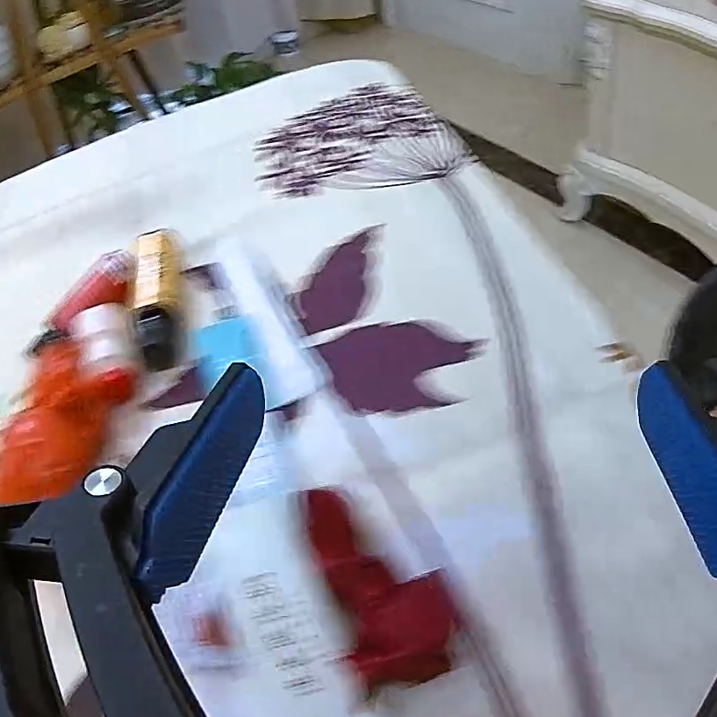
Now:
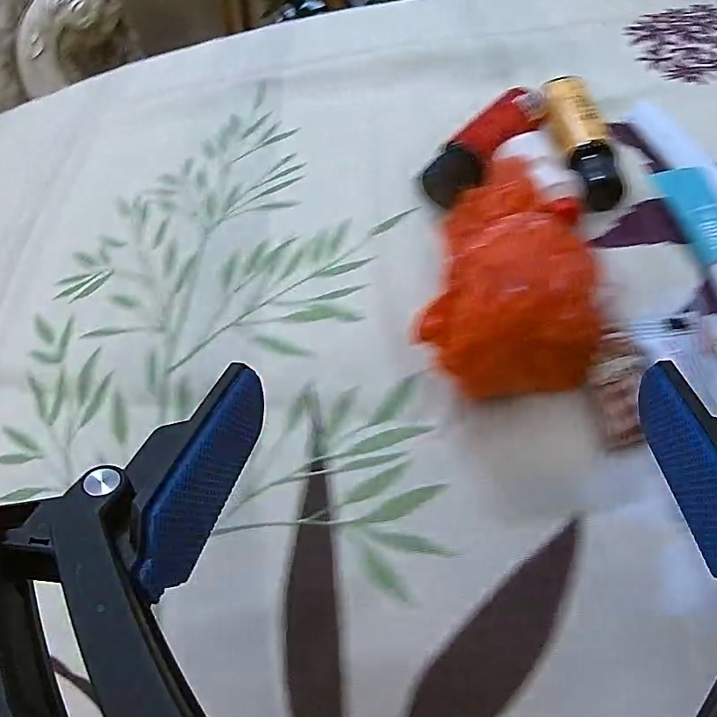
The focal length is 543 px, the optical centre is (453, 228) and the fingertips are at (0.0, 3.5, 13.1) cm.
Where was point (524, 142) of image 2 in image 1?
[93, 315]
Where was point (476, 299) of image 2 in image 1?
[10, 477]
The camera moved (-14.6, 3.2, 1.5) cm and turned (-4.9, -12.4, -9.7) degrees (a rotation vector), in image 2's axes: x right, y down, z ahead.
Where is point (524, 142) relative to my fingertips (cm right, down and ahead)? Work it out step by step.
In image 1: (93, 315)
Lens distortion: too large to triangulate
Depth by eye ≈ 21.1 cm
Right of the camera = (x - centre x) · depth / focal length = (524 - 453) · 21.1 / 543 = 2.8 cm
Down from the camera = (y - centre y) · depth / focal length = (142 - 228) · 21.1 / 543 = -3.3 cm
Offset = (right, down, depth) - fingertips = (2.8, -3.3, 21.1) - (0.0, 3.5, 13.1) = (2.8, -6.8, 8.0) cm
Would closing now pinch that exact spot? no
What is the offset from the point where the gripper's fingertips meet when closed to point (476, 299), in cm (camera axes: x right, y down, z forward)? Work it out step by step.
In image 1: (10, 477)
Lens distortion: too large to triangulate
Depth by eye ≈ 14.4 cm
Right of the camera = (x - centre x) · depth / focal length = (476 - 453) · 14.4 / 543 = 0.6 cm
Down from the camera = (y - centre y) · depth / focal length = (299 - 228) · 14.4 / 543 = 1.9 cm
Offset = (right, down, depth) - fingertips = (0.6, 1.9, 14.4) - (0.0, 3.5, 13.1) = (0.6, -1.6, 1.3) cm
Would closing now pinch that exact spot? no
